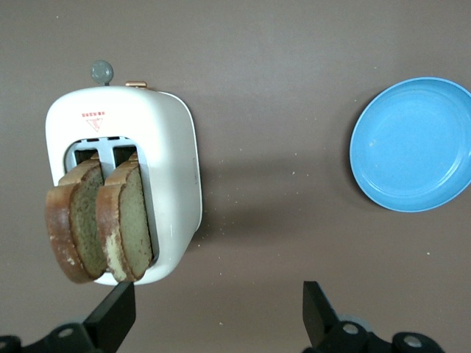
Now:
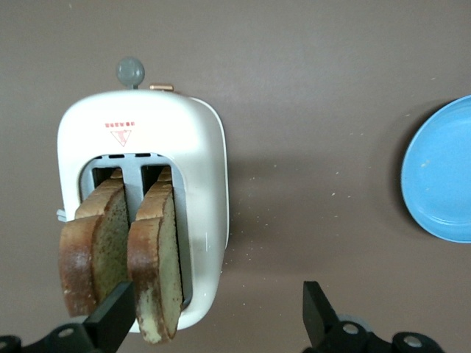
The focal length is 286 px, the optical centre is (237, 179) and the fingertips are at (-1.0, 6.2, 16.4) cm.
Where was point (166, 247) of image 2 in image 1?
[130, 207]
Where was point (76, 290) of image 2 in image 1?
[59, 236]
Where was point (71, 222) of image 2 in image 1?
[55, 187]
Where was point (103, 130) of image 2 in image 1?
[80, 119]
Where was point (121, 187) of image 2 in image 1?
[98, 165]
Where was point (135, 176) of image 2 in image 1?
[108, 155]
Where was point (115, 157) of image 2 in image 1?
[92, 140]
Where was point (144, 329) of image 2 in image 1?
[112, 268]
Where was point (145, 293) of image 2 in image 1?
[109, 237]
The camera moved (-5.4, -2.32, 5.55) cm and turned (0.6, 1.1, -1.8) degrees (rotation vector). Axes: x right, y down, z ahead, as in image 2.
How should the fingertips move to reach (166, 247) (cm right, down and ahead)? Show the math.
Same point in image 1: (130, 207)
Lens distortion: small
Without the rotation = (130, 207) rotated by (-0.6, -1.1, 1.8) degrees = (123, 207)
Parallax in x = 123 - 166 = -43 px
Pixels from centre = 123 - 237 = -114 px
Depth = (focal length × move right - pixels from centre × move ahead) / parallax = (286 × (-5.4) - (-114) × 5.55) / (-43) = (-1544.4 - (-632.7)) / (-43) = -911.7 / (-43) = 21.2 cm
Right of the camera = (x - centre x) × depth / focal length = (166 - 237) × 21.2 / 286 = -5.3 cm
Down from the camera = (y - centre y) × depth / focal length = (247 - 179) × 21.2 / 286 = 5.0 cm
Offset = (right, down, depth) - fingertips = (-5.3, 5.0, 21.2) - (-1.0, 6.2, 16.4) = (-4.3, -1.2, 4.8) cm
Between the fingers? no
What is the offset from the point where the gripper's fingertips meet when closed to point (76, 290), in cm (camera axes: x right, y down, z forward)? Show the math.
Same point in image 1: (59, 236)
Lens distortion: small
Without the rotation = (59, 236) rotated by (-0.6, -1.1, 1.8) degrees = (49, 234)
Parallax in y = 234 - 290 = -56 px
Pixels from centre = 234 - 179 = 55 px
Depth = (focal length × move down - pixels from centre × move ahead) / parallax = (286 × (-2.32) - 55 × 5.55) / (-56) = (-663.52 - 305.25) / (-56) = -968.77 / (-56) = 17.3 cm
Right of the camera ≈ -9.9 cm
Down from the camera ≈ 6.8 cm
Offset = (right, down, depth) - fingertips = (-9.9, 6.8, 17.3) - (-1.0, 6.2, 16.4) = (-8.9, 0.6, 0.9) cm
Between the fingers? no
